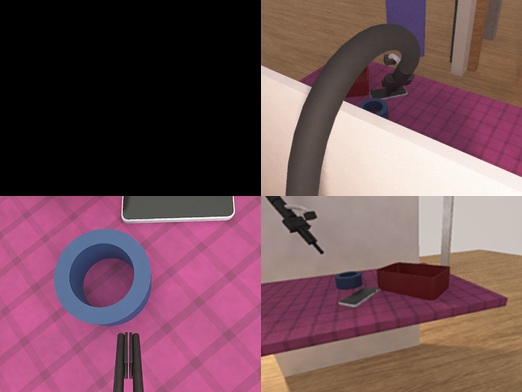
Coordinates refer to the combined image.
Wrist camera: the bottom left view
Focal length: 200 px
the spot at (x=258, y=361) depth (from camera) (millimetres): 239
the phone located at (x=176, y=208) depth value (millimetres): 279
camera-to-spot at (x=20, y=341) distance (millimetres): 275
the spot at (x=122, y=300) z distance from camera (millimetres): 222
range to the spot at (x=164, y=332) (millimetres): 257
